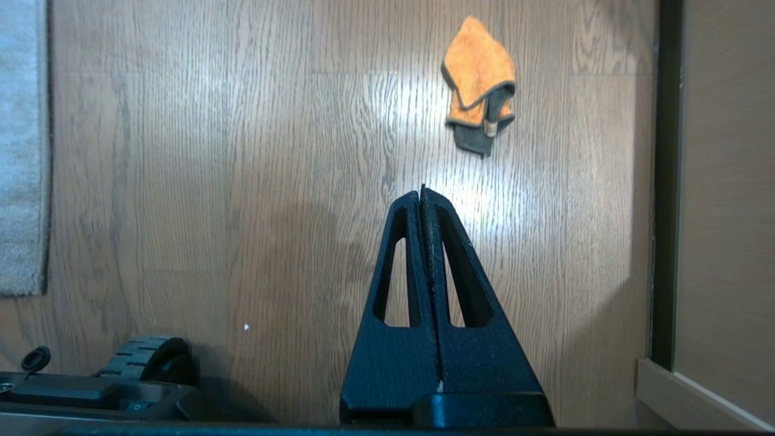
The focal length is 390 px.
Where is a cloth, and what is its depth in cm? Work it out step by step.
Position in the image: (477, 67)
Opposite edges: (452, 88), (515, 82)
Apparent size = sqrt((515 - 452)^2 + (88 - 82)^2) = 63 px
Real size: about 8.9 cm
Depth = focal length * real size / apparent size = 390 * 8.9 / 63 = 55.1 cm
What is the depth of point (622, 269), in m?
0.58
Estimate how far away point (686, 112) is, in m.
0.51
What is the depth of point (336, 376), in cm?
57.9
